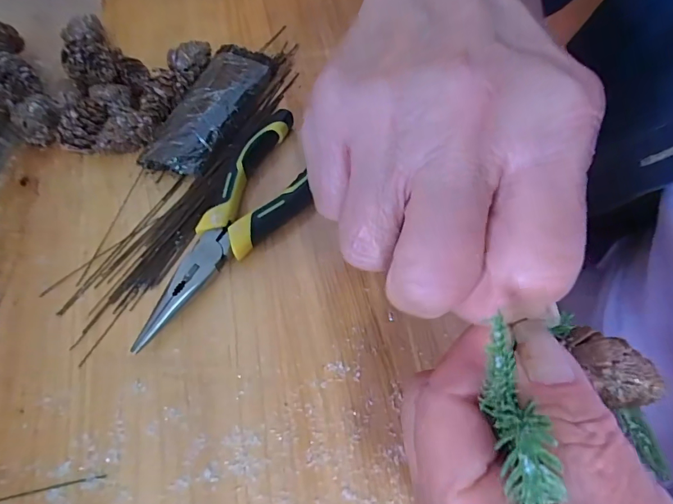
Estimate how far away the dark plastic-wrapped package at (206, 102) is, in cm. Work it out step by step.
Edge pixels: (258, 52), (167, 170)
True size ≈ 9.7 cm
Size in the image = √((258 - 167)² + (170 - 52)²) = 149 px
Focal length ≈ 420 px
Depth = focal length × true size / size in the image = 420 × 9.7 / 149 = 27.3 cm
